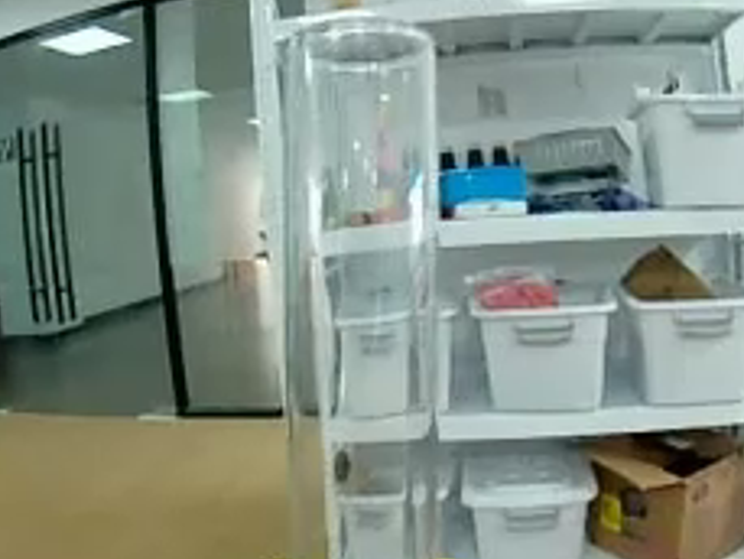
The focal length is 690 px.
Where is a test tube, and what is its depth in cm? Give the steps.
Position in the image: (388, 417)
Opposite edges: (293, 519), (436, 517)
Apparent span = sqrt((436 - 293)^2 + (519 - 517)^2) = 143 px
Actual span ≈ 2.0 cm
Depth = focal length * actual span / apparent span = 690 * 2.0 / 143 = 9.7 cm
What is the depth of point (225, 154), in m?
3.224
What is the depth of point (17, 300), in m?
3.568
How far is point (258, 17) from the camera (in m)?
1.366
